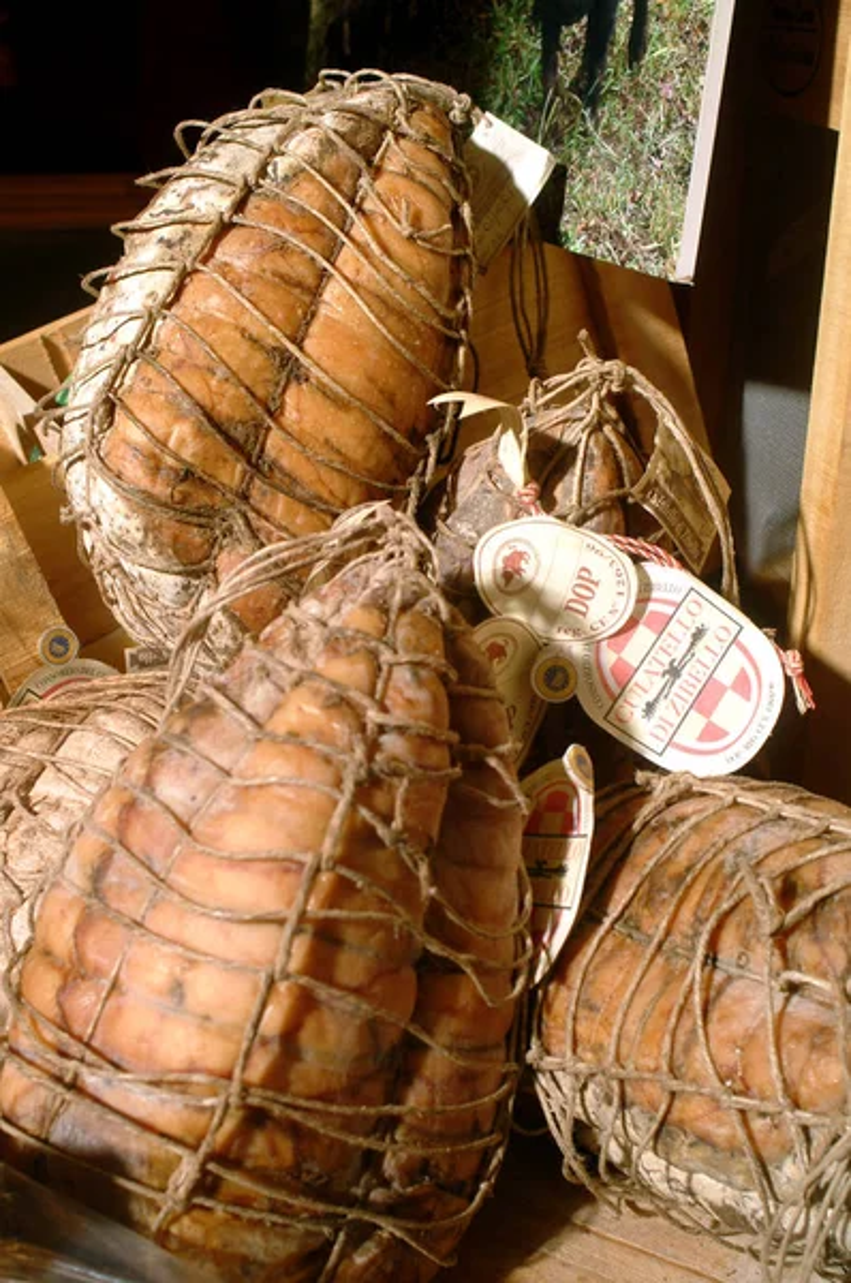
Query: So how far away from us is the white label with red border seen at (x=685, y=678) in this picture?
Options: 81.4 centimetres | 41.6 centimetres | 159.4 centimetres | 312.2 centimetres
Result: 81.4 centimetres
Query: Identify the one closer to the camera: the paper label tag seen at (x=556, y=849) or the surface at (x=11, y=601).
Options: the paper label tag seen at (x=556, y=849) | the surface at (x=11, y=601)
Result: the paper label tag seen at (x=556, y=849)
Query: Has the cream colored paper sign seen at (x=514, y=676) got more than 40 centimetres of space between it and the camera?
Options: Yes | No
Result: Yes
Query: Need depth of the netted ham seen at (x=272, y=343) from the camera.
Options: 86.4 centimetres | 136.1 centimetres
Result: 86.4 centimetres
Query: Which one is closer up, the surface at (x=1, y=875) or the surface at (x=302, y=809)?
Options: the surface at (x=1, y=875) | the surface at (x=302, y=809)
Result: the surface at (x=302, y=809)
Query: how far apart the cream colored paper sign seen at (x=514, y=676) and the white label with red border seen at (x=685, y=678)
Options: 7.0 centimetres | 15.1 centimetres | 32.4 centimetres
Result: 7.0 centimetres
